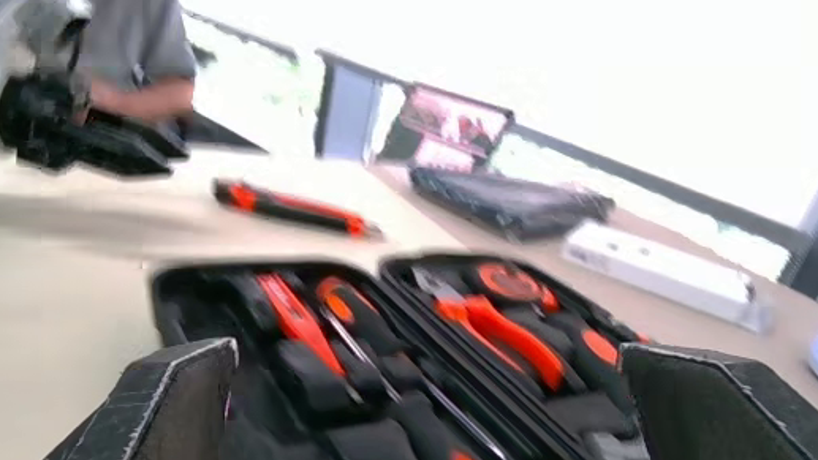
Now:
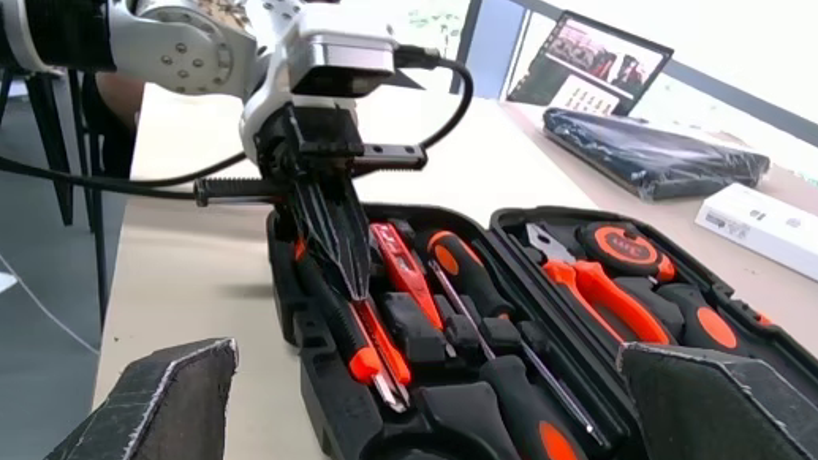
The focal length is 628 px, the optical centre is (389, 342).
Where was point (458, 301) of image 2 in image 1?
[355, 345]
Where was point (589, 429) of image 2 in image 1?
[501, 456]
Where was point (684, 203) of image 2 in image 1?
[548, 242]
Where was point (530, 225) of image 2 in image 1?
[417, 270]
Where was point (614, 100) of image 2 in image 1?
[470, 160]
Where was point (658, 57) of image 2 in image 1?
[502, 119]
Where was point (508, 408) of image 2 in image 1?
[419, 443]
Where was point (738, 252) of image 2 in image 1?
[601, 280]
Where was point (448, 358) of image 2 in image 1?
[352, 401]
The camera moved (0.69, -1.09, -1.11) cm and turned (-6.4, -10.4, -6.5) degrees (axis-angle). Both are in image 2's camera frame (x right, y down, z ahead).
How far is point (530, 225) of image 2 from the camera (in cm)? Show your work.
In image 1: (417, 270)
Lens distortion: small
With the camera's turn undone = (417, 270) rotated by (6.4, 10.4, 6.5) degrees = (548, 205)
Disparity in y = 205 - 225 = -20 px
Pixels from centre = 205 - 342 = -137 px
Depth = (focal length * move down - pixels from centre * move ahead) / disparity = (628 * (-1.09) - (-137) * (-1.11)) / (-20) = (-684.52 - 152.07) / (-20) = -836.59 / (-20) = 41.8 cm
